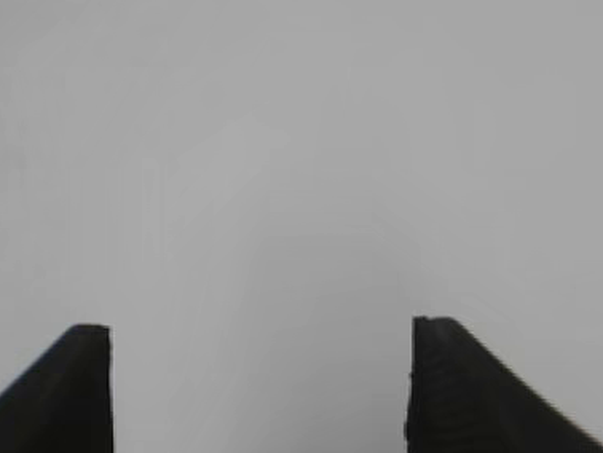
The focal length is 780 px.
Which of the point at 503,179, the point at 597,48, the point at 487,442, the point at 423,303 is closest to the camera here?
the point at 487,442

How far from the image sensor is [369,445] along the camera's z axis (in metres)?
0.35

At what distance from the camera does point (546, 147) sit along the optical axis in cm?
45.9

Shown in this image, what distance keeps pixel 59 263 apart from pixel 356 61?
0.727 feet

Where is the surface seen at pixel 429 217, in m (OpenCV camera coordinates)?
(0.070, -0.005, 0.428)

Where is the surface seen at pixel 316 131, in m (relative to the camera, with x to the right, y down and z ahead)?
(0.009, -0.056, 0.458)

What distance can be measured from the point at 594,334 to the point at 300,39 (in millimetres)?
250

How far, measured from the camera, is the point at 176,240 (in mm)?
411

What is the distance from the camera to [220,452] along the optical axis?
1.148ft

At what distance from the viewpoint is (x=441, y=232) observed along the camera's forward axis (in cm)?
42.3

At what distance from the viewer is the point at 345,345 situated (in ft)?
1.25

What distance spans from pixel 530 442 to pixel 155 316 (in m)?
0.32

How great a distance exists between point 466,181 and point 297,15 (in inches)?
6.45

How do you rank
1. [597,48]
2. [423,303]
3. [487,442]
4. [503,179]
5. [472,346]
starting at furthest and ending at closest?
[597,48] > [503,179] > [423,303] > [472,346] > [487,442]

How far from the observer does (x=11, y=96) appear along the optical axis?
46.1 cm

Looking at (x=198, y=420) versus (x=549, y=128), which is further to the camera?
(x=549, y=128)

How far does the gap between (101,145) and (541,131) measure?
25.6 cm

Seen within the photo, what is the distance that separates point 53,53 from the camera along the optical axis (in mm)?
483

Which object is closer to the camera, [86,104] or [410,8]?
[86,104]

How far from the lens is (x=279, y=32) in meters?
0.50

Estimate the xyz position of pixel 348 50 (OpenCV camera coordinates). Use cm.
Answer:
(3.0, -11.2, 49.7)

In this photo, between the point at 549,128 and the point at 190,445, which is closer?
the point at 190,445

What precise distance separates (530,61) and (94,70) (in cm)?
27.1
